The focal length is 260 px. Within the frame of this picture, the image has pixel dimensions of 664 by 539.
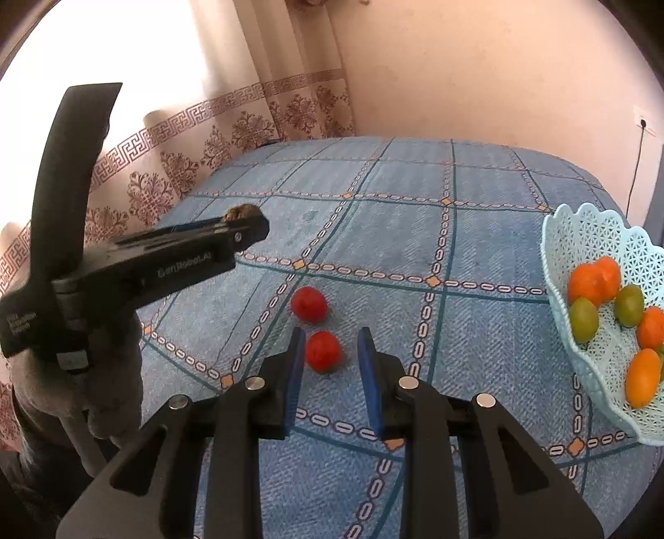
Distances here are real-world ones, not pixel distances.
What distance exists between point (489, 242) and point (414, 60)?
101.1cm

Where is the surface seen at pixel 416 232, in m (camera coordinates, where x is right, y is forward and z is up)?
(0.088, 0.245, 0.040)

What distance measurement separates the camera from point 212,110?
0.494 m

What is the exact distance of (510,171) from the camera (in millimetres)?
293

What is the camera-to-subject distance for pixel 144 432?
0.153ft

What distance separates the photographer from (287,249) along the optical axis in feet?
0.873

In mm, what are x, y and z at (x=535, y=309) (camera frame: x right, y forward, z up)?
(161, 149, -30)

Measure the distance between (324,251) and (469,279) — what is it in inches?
5.49

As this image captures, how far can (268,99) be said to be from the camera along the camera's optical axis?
59.4 centimetres

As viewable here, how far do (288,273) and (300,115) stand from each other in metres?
0.733

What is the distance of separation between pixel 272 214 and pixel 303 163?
0.520ft

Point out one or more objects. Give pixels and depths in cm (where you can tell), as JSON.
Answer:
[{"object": "brown fruit", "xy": [241, 212]}, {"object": "bedspread", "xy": [414, 232], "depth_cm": 24.5}, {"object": "pale blue basket", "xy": [580, 232]}]

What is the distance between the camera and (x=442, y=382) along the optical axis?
13.9 centimetres

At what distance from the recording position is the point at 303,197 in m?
0.338

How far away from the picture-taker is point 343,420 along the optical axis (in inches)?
5.39

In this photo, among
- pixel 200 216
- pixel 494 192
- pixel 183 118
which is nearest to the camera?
pixel 494 192

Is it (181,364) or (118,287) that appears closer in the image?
(118,287)

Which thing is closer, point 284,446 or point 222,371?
point 284,446
